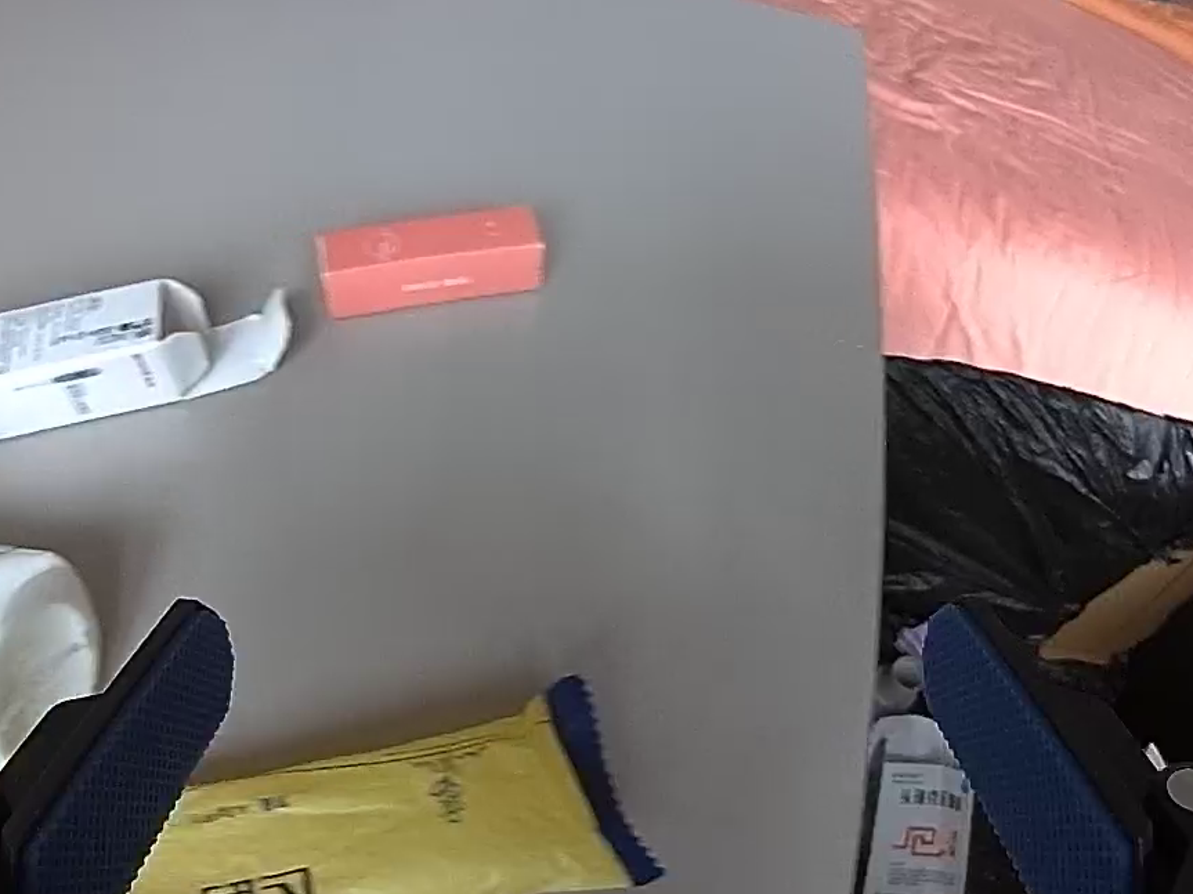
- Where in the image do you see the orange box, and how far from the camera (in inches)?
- [433, 257], 9.5 inches
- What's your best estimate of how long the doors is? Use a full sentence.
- I can't find the doors in this picture.
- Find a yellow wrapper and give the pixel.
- [411, 815]
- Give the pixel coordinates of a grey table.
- [332, 93]
